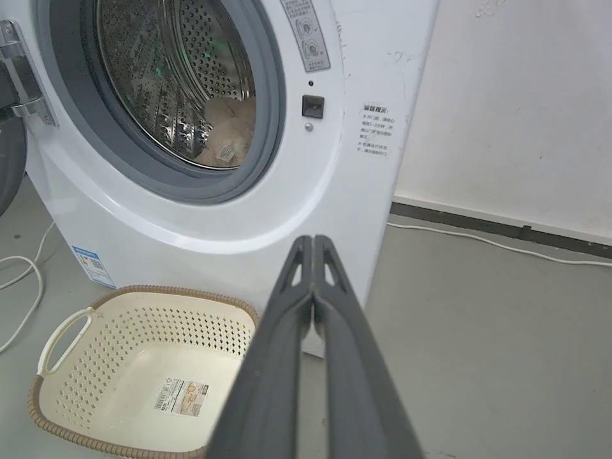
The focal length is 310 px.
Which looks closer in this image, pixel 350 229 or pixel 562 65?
pixel 350 229

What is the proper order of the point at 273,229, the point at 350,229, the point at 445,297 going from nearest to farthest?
1. the point at 350,229
2. the point at 273,229
3. the point at 445,297

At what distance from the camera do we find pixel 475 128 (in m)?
0.74

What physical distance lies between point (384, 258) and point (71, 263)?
2.648 ft

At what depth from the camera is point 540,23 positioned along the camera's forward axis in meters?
0.59

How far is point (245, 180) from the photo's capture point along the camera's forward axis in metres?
0.40

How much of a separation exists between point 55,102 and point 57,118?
0.03 m

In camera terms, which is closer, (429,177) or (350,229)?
(350,229)

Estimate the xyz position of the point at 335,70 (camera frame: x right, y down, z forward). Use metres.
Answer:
(0.027, -0.148, 0.288)

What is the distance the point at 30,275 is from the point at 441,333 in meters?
0.98

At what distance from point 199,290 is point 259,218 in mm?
221

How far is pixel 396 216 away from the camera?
95.4 centimetres

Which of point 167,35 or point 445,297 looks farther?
point 445,297

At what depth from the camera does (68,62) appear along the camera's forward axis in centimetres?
40.1

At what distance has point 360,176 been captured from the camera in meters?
0.32

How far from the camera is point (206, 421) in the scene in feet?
1.68

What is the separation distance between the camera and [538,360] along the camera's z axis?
0.61 metres

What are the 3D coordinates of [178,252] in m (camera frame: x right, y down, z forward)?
(-0.211, 0.038, 0.514)

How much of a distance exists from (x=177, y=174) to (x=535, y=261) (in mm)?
883

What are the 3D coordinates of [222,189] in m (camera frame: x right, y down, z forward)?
(-0.114, -0.054, 0.421)

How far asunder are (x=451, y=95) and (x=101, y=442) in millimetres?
884

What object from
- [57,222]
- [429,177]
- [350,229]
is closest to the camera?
[350,229]

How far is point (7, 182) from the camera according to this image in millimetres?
444
